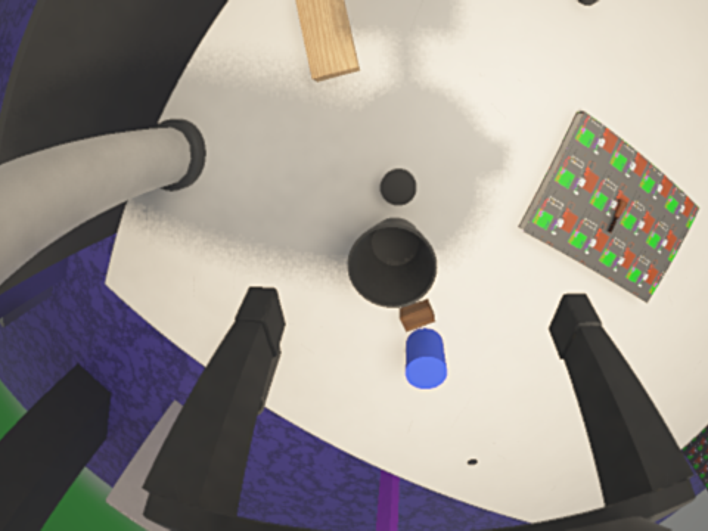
1. In this image, is the cup at (393, 264) over 0.2 metres away from the camera? Format: JSON
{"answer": true}
2. At what distance from the camera does the cap at (398, 186) appear? (in m) Format: JSON
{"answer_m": 0.357}
3. Please give distance of the block at (416, 314) from the cup at (393, 264). (in m) Format: JSON
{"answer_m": 0.064}
4. what is distance of the block at (416, 314) to the camera
(in m) Format: JSON
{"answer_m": 0.399}
5. How far off is the spot at (487, 512) from whoever took this picture? (in m) Format: JSON
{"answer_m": 2.002}
